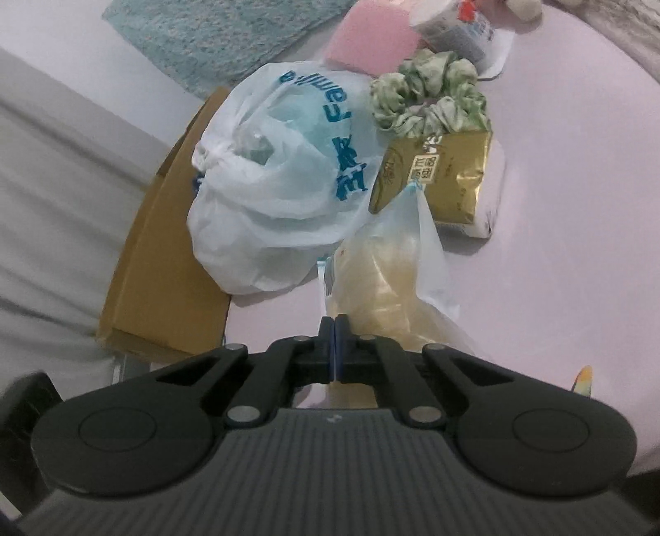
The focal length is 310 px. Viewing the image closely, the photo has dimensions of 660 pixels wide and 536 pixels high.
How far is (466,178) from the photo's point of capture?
14.2 cm

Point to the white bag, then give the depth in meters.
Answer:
(281, 198), 0.197 meters

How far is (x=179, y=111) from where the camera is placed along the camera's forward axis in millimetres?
1583

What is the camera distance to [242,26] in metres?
1.377

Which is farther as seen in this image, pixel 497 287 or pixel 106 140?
pixel 106 140

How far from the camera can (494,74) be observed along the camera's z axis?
6.75 inches

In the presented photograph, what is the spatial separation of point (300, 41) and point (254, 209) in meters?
1.785

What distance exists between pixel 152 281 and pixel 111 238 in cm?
143.8

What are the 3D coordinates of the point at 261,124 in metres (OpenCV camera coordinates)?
(-0.054, -0.096, 0.214)

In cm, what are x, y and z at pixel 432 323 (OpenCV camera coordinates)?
(3.7, 2.7, 10.9)

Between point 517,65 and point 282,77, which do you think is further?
point 282,77

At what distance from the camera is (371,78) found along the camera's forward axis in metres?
0.230

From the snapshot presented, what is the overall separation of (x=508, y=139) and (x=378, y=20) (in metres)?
0.169

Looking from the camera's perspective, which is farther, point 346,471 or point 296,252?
point 296,252

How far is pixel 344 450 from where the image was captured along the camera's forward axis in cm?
4.8

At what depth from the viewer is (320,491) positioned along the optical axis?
38 mm

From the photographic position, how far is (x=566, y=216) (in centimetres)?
11.7

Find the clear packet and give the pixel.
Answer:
(384, 280)

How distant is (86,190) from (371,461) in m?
1.840
